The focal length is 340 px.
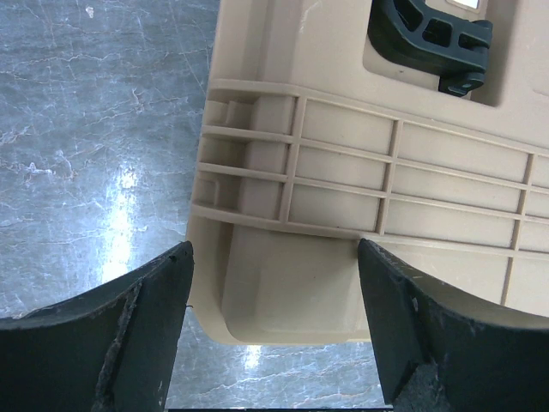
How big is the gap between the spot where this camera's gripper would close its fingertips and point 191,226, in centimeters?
3.9

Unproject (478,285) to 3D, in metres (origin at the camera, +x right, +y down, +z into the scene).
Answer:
(0.104, 0.041, 0.174)

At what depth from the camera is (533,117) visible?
173 mm

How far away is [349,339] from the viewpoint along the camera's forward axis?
0.520 ft

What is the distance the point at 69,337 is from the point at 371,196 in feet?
0.400

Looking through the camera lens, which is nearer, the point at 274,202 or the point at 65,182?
the point at 274,202

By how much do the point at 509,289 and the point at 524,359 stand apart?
6.16 inches

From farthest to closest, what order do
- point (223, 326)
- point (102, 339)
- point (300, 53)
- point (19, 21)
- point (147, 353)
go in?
point (19, 21) > point (223, 326) > point (300, 53) > point (147, 353) > point (102, 339)

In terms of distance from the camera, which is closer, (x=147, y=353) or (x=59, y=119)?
(x=147, y=353)

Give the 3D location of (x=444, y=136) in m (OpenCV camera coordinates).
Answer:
(0.078, -0.033, 0.158)

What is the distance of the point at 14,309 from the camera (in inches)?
12.01

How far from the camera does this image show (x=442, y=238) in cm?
16.4

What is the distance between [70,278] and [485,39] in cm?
36.7

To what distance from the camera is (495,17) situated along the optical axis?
0.561 feet

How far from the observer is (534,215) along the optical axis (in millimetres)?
180

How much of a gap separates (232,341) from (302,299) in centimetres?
4.4

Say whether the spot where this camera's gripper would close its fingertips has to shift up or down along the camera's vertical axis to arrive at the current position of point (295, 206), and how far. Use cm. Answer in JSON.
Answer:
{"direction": "up", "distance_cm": 2.0}

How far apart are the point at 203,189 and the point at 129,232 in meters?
0.214

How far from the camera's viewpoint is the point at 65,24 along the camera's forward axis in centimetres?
29.5

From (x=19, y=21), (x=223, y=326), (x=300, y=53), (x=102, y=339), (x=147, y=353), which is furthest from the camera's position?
(x=19, y=21)

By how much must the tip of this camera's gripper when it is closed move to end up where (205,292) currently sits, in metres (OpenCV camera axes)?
(-0.033, 0.020, 0.009)

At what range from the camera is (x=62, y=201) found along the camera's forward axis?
0.308 m

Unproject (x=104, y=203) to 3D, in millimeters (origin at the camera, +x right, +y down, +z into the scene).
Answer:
(-167, -3, 318)

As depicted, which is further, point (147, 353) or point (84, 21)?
point (84, 21)

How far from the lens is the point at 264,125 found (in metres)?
0.136

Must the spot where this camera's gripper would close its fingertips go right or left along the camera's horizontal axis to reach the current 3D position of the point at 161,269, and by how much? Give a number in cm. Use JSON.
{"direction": "left", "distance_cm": 3.7}

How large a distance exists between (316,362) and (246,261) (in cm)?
31.3
